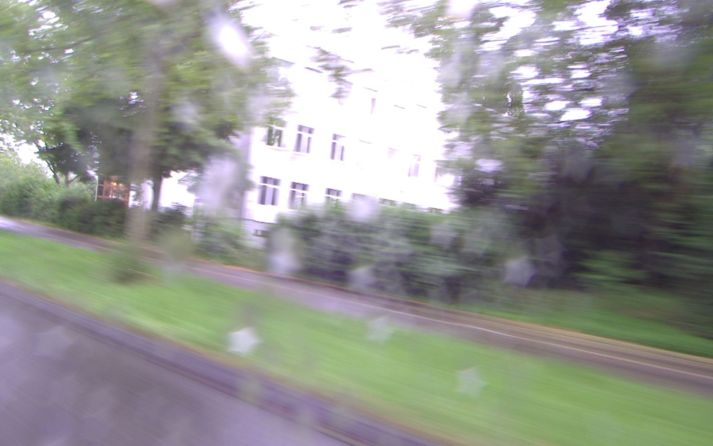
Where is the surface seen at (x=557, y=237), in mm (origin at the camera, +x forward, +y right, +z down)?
(13171, 5908, 440)

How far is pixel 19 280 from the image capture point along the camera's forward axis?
735cm

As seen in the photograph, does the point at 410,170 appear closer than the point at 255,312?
No

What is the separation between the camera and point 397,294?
41.5ft

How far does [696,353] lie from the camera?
9.02 metres

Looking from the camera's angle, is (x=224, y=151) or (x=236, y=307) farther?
(x=224, y=151)

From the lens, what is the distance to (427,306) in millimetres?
11565

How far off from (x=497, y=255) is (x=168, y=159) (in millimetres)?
15159

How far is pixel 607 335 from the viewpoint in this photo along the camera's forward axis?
980cm

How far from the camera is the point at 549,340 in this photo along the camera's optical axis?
8.77m

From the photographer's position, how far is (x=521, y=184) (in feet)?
38.0

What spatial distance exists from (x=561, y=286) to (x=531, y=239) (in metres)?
1.70

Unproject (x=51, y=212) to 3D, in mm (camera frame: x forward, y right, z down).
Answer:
(27792, -20220, -658)

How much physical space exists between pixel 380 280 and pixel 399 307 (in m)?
2.31

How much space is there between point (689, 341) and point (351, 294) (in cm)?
746

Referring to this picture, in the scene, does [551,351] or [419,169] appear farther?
[419,169]

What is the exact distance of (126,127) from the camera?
62.5 ft

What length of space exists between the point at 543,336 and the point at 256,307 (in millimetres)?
5884

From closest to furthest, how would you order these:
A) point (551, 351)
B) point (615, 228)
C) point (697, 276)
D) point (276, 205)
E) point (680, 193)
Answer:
point (551, 351)
point (697, 276)
point (615, 228)
point (680, 193)
point (276, 205)

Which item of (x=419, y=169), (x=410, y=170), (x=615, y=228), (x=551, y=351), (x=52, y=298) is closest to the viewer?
(x=52, y=298)

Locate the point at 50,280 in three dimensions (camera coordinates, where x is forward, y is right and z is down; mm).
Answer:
(7587, -5566, 995)

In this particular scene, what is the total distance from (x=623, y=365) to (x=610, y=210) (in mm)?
6670

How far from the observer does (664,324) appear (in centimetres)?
1031
